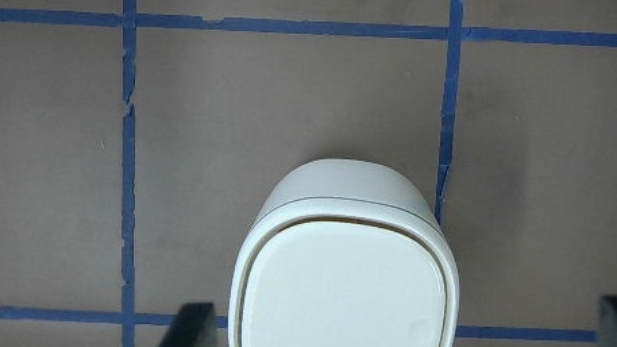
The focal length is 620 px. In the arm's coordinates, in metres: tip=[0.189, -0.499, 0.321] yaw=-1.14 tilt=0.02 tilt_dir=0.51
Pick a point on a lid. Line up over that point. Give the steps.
Lid: pixel (343, 309)
Spot straight below the gripper: (375, 133)
Gap right in the picture ~ -0.022 m
Gap up in the picture ~ -0.080 m
Picture right, in the arm's axes = (cos(yaw), sin(yaw)) = (cos(-1.14), sin(-1.14)) = (0.418, -0.909)
Picture up, in the arm's axes = (-sin(yaw), cos(yaw)) = (0.909, 0.418)
Move = gap right * picture right + gap up * picture up = -0.022 * (0.418, -0.909) + (-0.080) * (0.909, 0.418) = (-0.082, -0.013) m
New position = tip + move = (0.189, -0.499) + (-0.082, -0.013) = (0.107, -0.512) m
Distance to move = sqrt((-0.082)**2 + (-0.013)**2) = 0.083 m
Lined up to begin with (within 0.02 m)? 0.083 >= 0.02, so no
